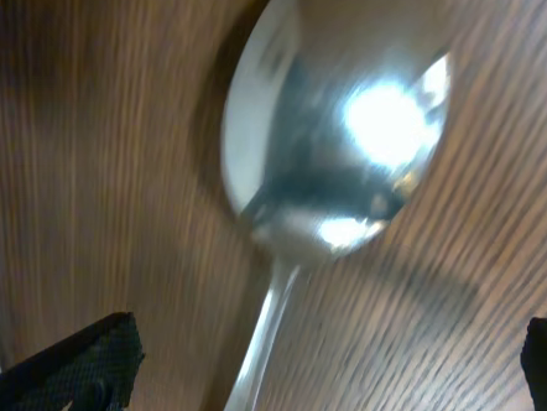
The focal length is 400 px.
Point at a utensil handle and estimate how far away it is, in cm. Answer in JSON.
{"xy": [248, 389], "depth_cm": 12.5}
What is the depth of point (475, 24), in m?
0.079
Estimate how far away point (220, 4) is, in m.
0.079
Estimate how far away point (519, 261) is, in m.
0.101
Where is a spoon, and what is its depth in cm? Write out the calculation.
Pixel: (335, 110)
Endpoints: (225, 189), (413, 189)
Apparent size = 413 - 225 = 188 px
Real size ≈ 4.3 cm
Distance from the camera = focal length × real size / apparent size = 400 × 4.3 / 188 = 9.1 cm
